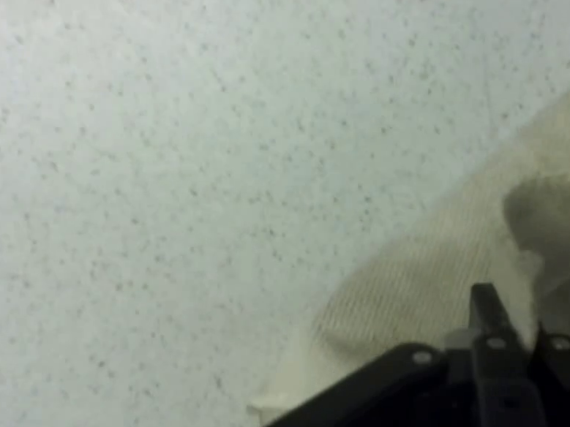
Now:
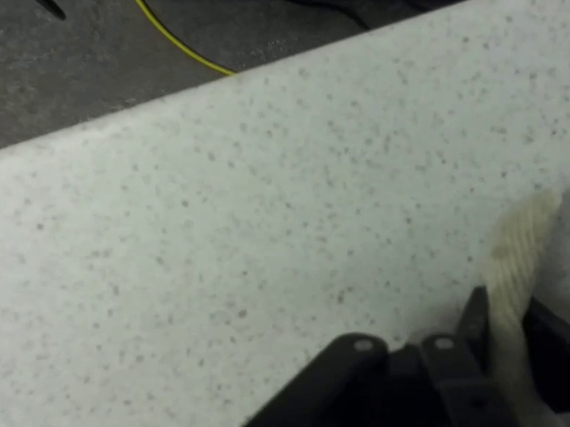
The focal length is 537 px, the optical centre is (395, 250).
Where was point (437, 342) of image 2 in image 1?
on the gripper
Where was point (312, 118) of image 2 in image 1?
out of view
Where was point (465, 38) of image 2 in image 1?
out of view
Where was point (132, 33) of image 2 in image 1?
out of view
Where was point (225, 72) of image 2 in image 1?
out of view
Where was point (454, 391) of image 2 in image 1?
on the gripper
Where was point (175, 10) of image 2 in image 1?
out of view
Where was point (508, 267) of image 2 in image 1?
moved
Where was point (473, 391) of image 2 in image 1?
on the gripper
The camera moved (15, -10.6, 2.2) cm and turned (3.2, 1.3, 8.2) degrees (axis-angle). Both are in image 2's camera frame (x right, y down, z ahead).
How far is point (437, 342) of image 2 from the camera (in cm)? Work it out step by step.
Same point in image 1: it moves with the camera, so can't triangulate
Estimated depth ≈ 12.7 cm
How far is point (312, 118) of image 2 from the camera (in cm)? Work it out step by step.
Same point in image 1: out of view, so can't triangulate
Estimated depth ≈ 16.1 cm
